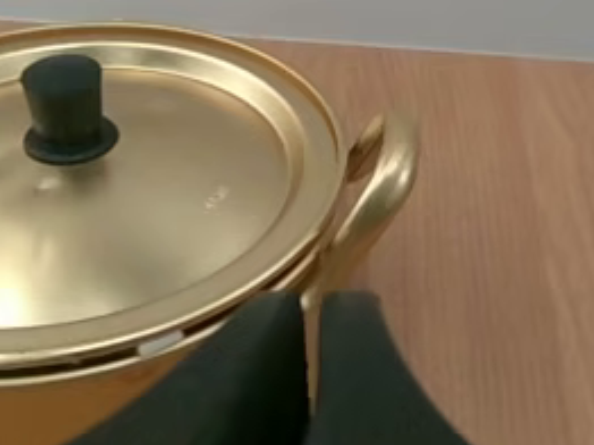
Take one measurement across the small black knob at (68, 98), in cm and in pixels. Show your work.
Actual span ≈ 2.9 cm
Edge pixels: (67, 55), (71, 164)
Span in the image = √((71 - 67)² + (164 - 55)²) = 109 px
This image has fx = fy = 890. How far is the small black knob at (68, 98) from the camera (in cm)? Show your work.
Depth = focal length × actual span / span in the image = 890 × 2.9 / 109 = 23.7 cm
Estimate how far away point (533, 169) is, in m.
0.410
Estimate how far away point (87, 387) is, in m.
0.186
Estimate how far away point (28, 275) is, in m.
0.203
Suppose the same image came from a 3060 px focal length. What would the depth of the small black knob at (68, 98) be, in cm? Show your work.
Depth = focal length × actual span / span in the image = 3060 × 2.9 / 109 = 81.4 cm
